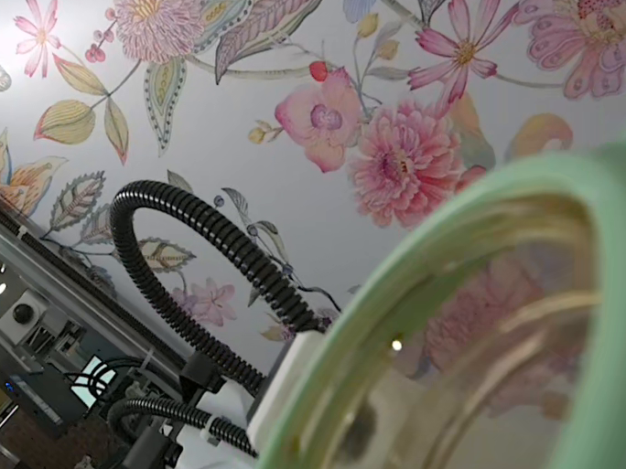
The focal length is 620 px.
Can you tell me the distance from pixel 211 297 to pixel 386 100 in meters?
0.29

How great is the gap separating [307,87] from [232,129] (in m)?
0.09

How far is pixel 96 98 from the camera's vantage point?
652mm

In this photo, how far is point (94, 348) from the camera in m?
0.73

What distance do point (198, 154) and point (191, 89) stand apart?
2.64 inches

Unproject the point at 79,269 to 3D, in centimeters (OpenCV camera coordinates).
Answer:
(-29.6, 4.0, 73.4)

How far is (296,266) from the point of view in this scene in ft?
2.28

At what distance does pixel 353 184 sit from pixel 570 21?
233 millimetres

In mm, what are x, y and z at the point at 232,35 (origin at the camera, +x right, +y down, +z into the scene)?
(-84, -187, 608)

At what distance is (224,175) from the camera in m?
0.67

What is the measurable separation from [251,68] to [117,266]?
11.19 inches

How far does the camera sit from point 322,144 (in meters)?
0.64

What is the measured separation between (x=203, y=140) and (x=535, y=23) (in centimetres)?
33.3

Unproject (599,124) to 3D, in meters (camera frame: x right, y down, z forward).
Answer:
(0.251, -0.093, 0.593)

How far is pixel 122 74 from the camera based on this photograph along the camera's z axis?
0.64 metres

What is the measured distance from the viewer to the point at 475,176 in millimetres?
629

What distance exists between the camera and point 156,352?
2.404 feet

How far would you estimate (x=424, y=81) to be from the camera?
60.1cm
